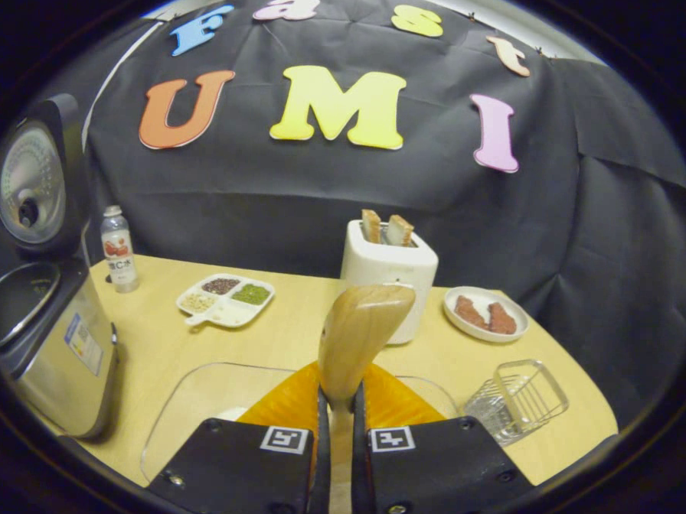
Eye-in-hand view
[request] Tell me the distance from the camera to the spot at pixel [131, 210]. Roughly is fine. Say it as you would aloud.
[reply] Five hundred forty millimetres.
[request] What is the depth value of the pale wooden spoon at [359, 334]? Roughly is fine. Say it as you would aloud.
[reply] Eighty-two millimetres.
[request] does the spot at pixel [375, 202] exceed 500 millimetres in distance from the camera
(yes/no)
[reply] Yes.
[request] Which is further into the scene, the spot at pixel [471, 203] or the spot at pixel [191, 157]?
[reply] The spot at pixel [471, 203].
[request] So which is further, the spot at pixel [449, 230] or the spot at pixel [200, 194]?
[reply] The spot at pixel [449, 230].
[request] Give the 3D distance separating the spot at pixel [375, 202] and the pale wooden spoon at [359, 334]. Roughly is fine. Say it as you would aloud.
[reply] Five hundred ninety-one millimetres.
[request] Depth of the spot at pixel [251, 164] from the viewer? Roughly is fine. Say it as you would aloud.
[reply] Five hundred seventy-two millimetres.
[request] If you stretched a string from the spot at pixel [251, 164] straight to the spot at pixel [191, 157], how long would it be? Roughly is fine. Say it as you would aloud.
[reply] One hundred eighty-nine millimetres.
